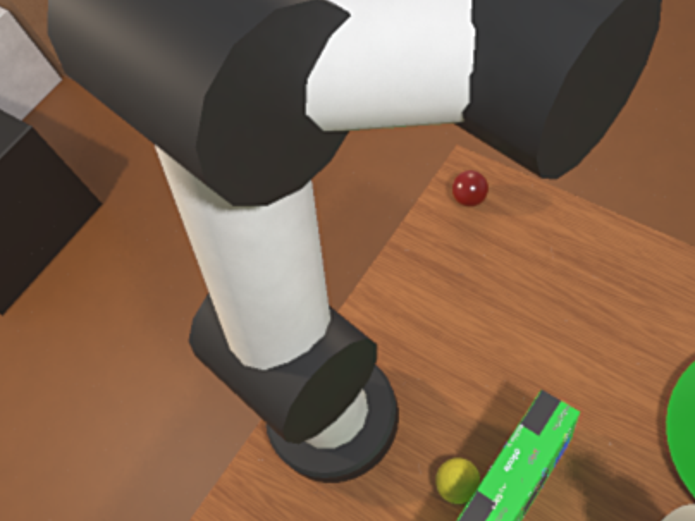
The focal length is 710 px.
Q: Pick the farther one: the box at <504, 497> or the point at <386, 303>.
A: point at <386, 303>
Q: Which one is closer to the lens, the ball at <470, 188> or the point at <362, 406>, in this image?
A: point at <362, 406>
Q: distance from camera to the point at <257, 193> in millimetres?
A: 351
Q: Which has the lower depth value, the point at <442, 487> or the point at <14, 21>?
A: point at <442, 487>
Q: How far is the point at <14, 73> from where the picture was taken in millimetres?
A: 2250
Q: In this picture, how far from the camera is the point at <336, 277> in millimetres?
A: 1849
Q: Give an estimate of the distance between the ball at <470, 188> and the box at <504, 497>. Answer in millimetres.
A: 362
